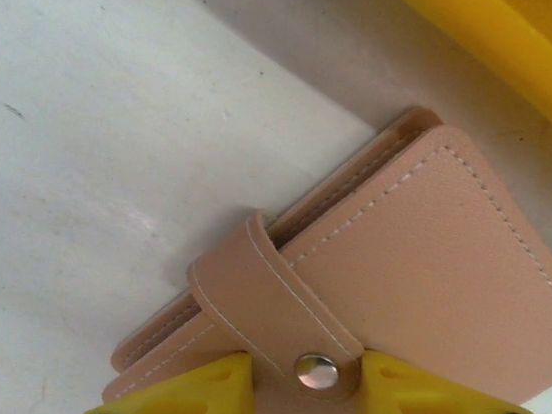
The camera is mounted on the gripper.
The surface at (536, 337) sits 0.086 m from the camera.
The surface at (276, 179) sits 0.090 m from the camera.
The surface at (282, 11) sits 0.078 m from the camera.
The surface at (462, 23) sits 0.050 m from the camera.
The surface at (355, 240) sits 0.077 m from the camera.
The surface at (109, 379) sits 0.111 m from the camera.
